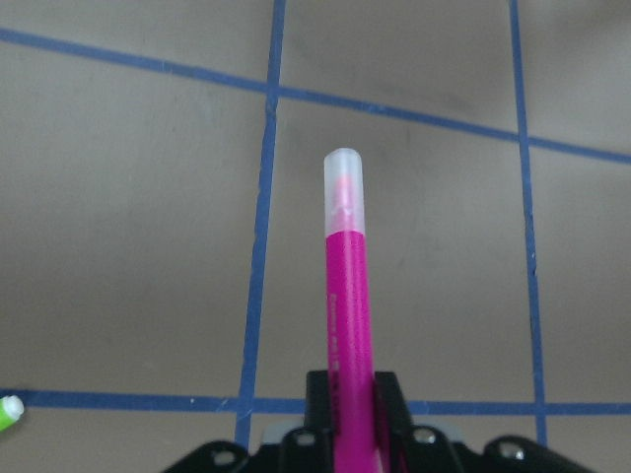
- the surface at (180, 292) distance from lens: 32 cm.
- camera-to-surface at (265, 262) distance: 34 cm.
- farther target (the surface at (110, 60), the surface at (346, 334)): The surface at (110, 60).
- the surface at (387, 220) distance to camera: 37 cm.
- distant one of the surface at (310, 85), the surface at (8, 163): The surface at (310, 85).
